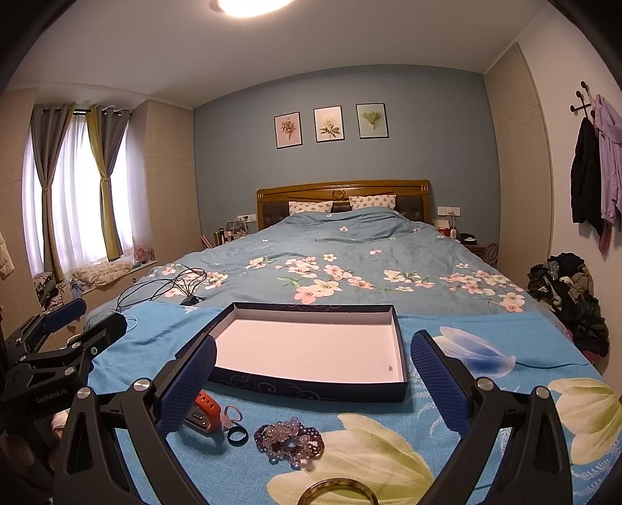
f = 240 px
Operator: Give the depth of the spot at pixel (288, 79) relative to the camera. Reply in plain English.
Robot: The camera is 2.07 metres from the spot at pixel (288, 79).
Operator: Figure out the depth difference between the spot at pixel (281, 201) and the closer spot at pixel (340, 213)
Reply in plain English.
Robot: Approximately 0.36 metres.
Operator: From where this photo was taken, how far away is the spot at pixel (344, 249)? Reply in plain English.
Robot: That's 1.24 metres.
